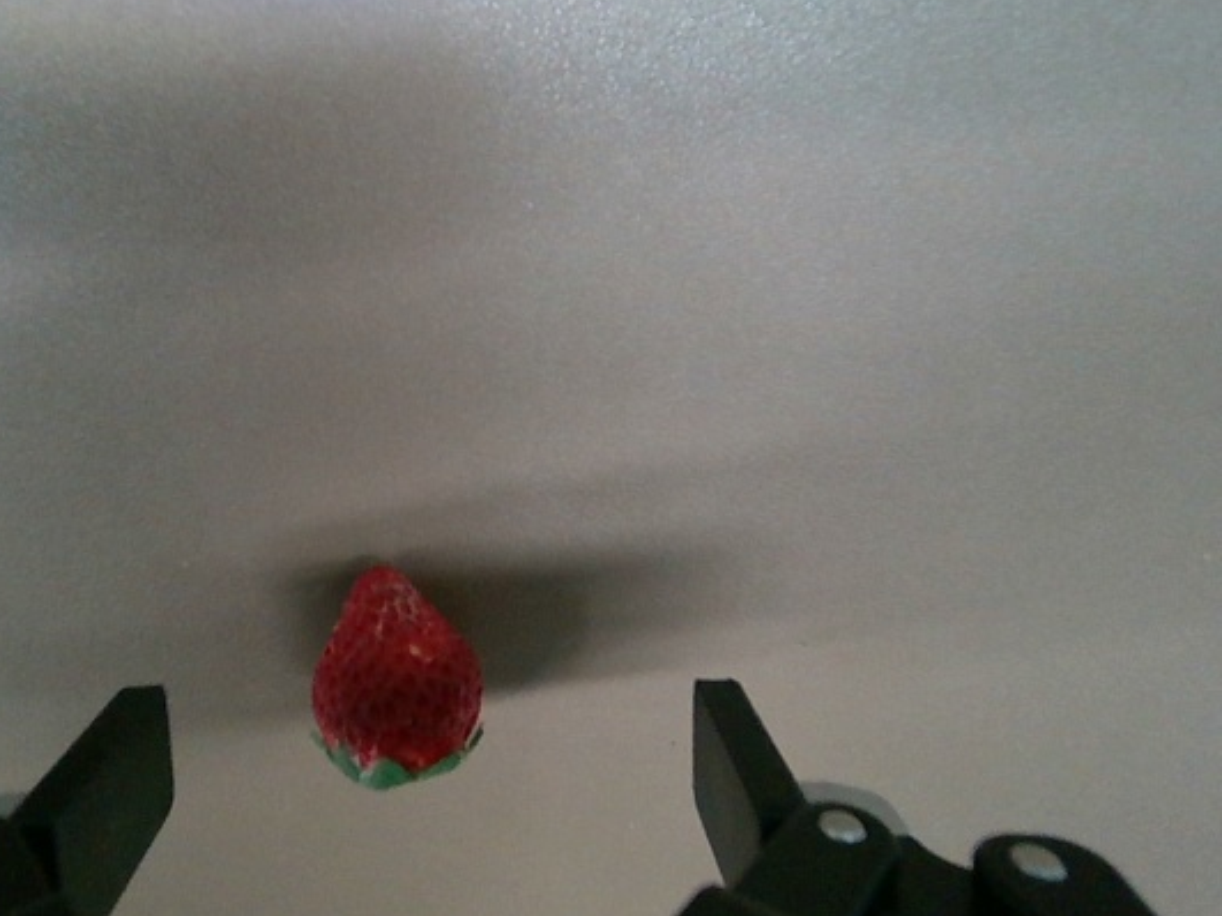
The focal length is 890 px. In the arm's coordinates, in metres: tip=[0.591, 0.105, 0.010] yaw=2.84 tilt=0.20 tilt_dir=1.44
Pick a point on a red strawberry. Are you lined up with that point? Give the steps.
Red strawberry: at (396, 684)
Going straight down, the gripper lands at: (432, 696)
Gap right in the image ≈ -0.006 m
Gap up in the image ≈ 0.009 m
Image right, in the arm's axes = (cos(yaw), sin(yaw)) = (cos(2.84), sin(2.84)) = (-0.955, 0.297)
Image up, in the arm's axes = (-sin(yaw), cos(yaw)) = (-0.297, -0.955)
Move = gap right × image right + gap up × image up = -0.006 × (-0.955, 0.297) + 0.009 × (-0.297, -0.955) = (0.003, -0.010) m
New position = tip + move = (0.591, 0.105) + (0.003, -0.010) = (0.594, 0.095) m
Length of the move = √(0.003² + (-0.010)²) = 0.010 m
Lined up (within 0.02 m)? 0.010 < 0.02, so yes
